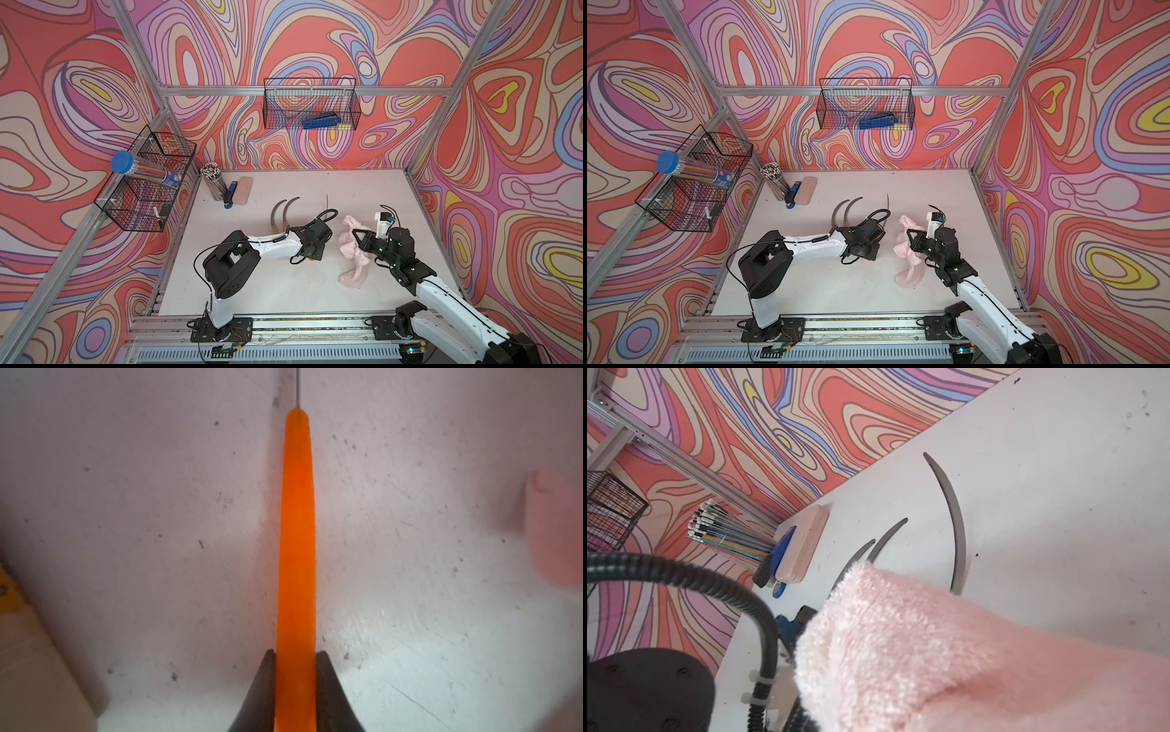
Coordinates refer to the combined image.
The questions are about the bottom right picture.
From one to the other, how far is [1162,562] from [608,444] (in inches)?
37.87

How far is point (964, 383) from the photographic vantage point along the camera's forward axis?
516 millimetres

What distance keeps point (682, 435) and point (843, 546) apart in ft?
1.702

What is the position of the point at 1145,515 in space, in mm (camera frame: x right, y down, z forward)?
(209, -25, 226)

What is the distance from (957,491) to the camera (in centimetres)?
40.9

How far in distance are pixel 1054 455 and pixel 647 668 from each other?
0.375 m

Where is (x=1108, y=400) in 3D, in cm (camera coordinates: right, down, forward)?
(23.4, -14.2, 30.7)

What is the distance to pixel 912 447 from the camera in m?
0.558

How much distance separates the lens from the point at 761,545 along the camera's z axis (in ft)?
2.259

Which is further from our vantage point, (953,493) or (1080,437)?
(953,493)

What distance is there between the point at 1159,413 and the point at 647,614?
91.4cm

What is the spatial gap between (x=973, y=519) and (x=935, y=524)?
58 mm

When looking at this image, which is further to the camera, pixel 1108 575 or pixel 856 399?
pixel 856 399

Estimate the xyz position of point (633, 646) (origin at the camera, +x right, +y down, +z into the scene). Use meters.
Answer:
(-0.519, 0.194, 0.683)

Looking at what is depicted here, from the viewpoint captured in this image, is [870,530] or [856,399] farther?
[856,399]

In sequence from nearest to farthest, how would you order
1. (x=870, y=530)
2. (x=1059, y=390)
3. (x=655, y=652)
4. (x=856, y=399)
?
(x=655, y=652) → (x=1059, y=390) → (x=870, y=530) → (x=856, y=399)

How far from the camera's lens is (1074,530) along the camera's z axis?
0.863 feet

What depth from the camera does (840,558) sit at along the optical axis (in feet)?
1.814

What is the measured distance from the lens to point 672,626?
2.413ft

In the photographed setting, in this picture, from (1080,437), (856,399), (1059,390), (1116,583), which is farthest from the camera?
(856,399)

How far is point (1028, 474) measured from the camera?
0.333 m

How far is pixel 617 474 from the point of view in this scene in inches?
29.42

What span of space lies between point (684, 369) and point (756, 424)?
0.143m
